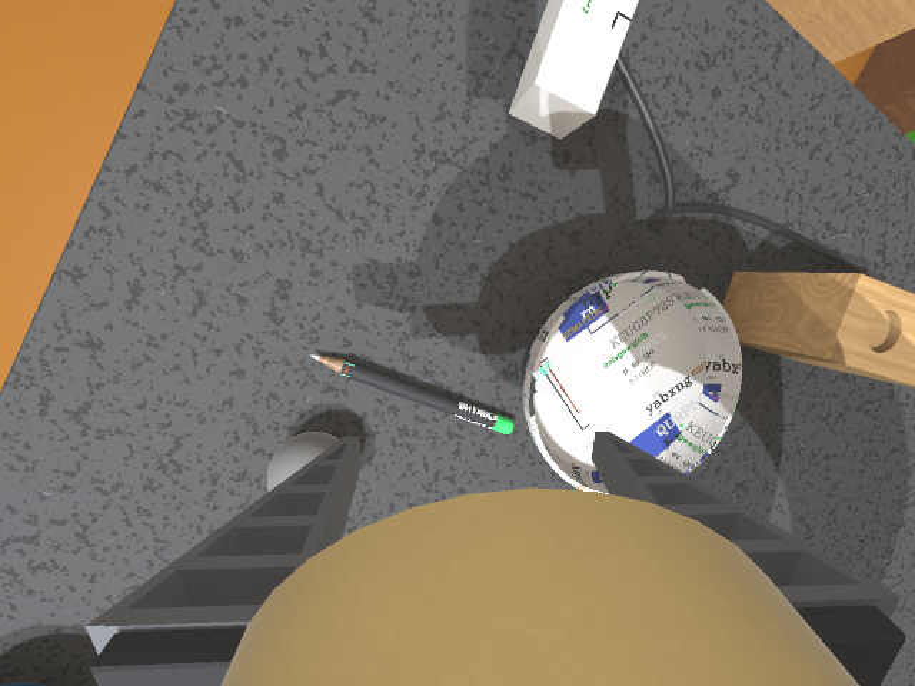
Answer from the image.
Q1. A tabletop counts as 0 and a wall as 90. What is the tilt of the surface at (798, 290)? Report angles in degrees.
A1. 90 degrees.

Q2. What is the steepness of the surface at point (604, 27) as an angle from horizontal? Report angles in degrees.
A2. 0 degrees.

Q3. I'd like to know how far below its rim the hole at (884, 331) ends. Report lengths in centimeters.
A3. 0.5 cm.

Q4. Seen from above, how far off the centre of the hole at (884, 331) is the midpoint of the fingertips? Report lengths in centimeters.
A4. 20.4 cm.

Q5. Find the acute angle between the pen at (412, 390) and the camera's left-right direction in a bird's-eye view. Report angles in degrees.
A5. 24 degrees.

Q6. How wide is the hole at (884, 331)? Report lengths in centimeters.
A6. 2.0 cm.

